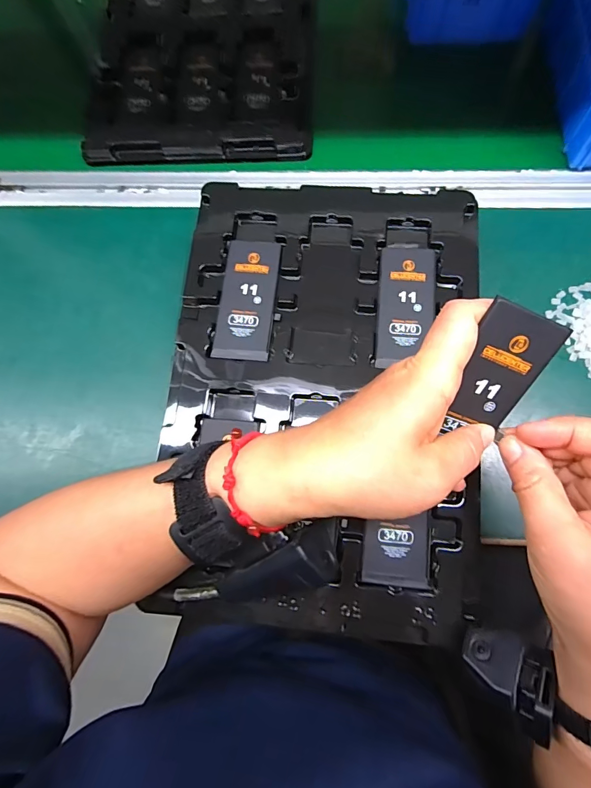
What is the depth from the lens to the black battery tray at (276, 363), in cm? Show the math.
Edge pixels: (310, 187), (310, 631)
Physical size parallel to the image plane: about 32.8 cm
Size in the image = 631 - 187 = 444 px
Focal length: about 410 px
Depth = focal length * physical size / size in the image = 410 * 32.8 / 444 = 30.3 cm
